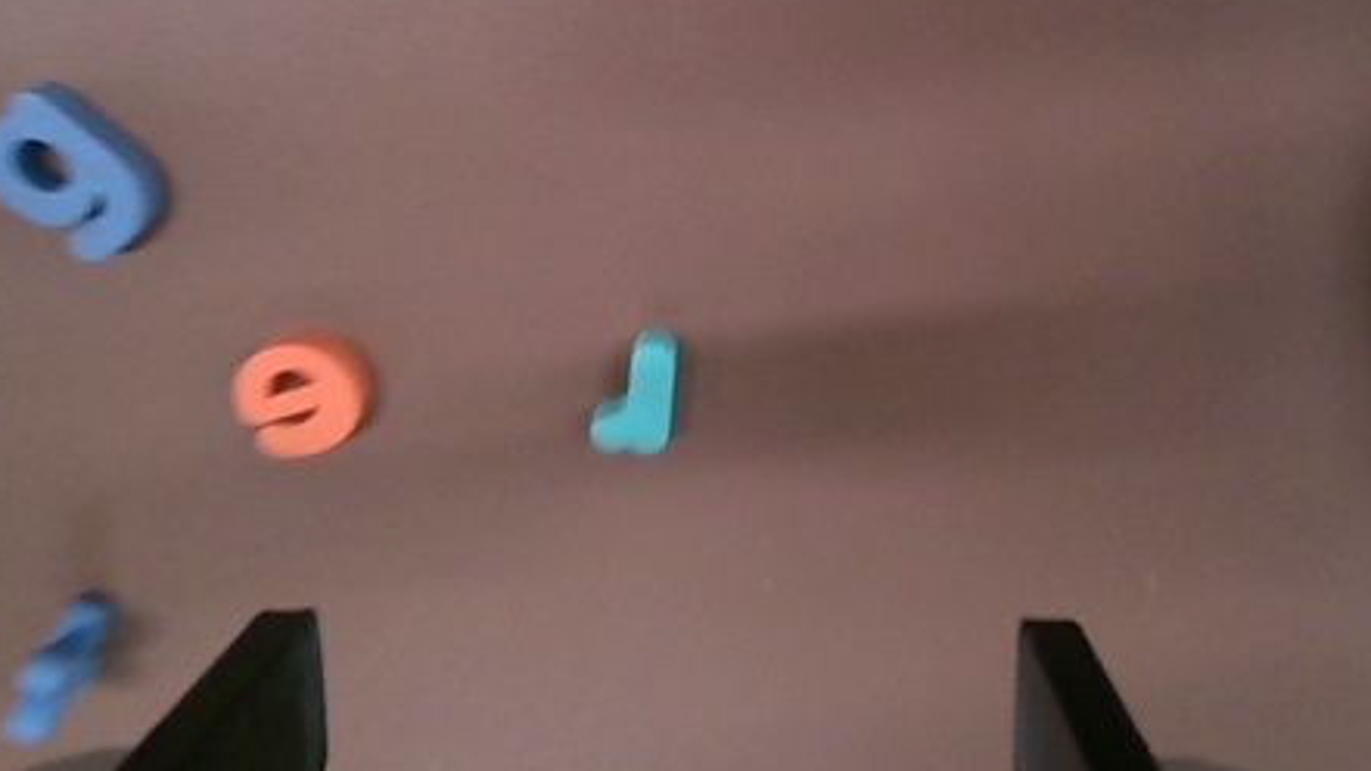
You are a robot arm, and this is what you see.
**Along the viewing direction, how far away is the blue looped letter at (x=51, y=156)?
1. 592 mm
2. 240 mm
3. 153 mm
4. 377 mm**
2

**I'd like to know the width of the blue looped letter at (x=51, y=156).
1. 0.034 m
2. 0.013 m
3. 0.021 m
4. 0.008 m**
1

